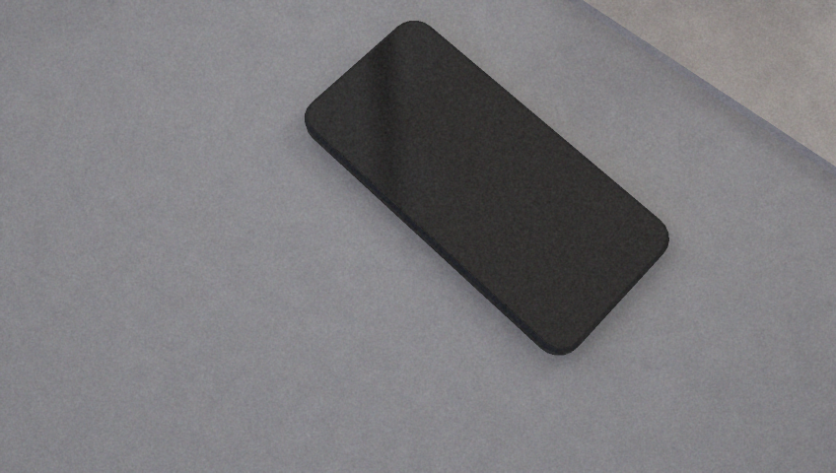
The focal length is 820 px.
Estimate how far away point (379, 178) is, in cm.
34.8
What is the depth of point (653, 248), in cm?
34.0
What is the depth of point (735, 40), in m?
0.37
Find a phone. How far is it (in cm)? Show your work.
Pixel: (488, 185)
Edges: (357, 62), (618, 301)
Span in the image = sqrt((618 - 357)^2 + (301 - 62)^2) = 354 px
Physical span ≈ 15.4 cm
Depth = focal length * physical span / span in the image = 820 * 15.4 / 354 = 35.7 cm
